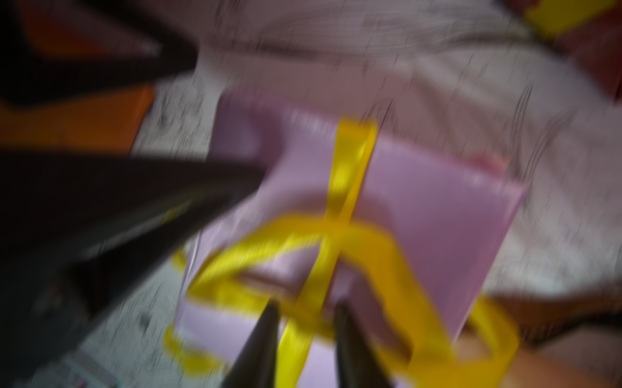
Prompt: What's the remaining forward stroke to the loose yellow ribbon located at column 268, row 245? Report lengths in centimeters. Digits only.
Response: 0.7

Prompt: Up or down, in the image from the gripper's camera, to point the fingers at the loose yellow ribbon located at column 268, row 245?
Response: up

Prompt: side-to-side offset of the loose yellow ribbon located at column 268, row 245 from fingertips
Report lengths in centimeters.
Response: left 1.5

